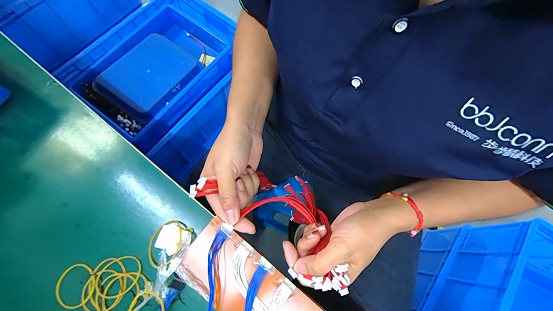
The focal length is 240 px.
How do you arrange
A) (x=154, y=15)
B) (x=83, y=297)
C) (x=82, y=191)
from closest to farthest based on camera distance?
(x=83, y=297), (x=82, y=191), (x=154, y=15)

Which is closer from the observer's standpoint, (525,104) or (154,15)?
(525,104)

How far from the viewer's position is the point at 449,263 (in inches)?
29.74

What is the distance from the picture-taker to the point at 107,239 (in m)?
0.289

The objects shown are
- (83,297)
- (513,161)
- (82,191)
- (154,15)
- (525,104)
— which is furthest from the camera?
(154,15)

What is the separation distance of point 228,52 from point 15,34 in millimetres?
711

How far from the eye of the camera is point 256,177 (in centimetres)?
33.4

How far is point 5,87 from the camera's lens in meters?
0.341

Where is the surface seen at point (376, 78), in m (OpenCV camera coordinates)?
(0.089, -0.068, 0.212)

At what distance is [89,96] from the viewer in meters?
0.704

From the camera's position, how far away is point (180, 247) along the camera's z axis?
0.277 meters

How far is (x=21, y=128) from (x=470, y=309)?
38.86 inches

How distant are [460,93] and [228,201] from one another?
241 mm

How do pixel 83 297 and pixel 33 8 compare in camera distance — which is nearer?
pixel 83 297

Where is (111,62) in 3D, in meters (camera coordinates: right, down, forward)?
(-0.503, -0.285, 0.732)

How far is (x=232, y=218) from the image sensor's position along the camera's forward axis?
0.281 meters

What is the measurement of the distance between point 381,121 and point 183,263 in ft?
0.857

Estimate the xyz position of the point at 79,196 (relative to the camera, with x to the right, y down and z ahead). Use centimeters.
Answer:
(-24.9, 5.2, 30.4)

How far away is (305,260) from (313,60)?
0.214 metres

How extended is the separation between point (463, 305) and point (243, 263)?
0.697 m

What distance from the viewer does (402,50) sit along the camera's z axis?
19.1 centimetres

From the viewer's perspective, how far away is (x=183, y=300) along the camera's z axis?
27.1cm

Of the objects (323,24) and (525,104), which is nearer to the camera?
(525,104)
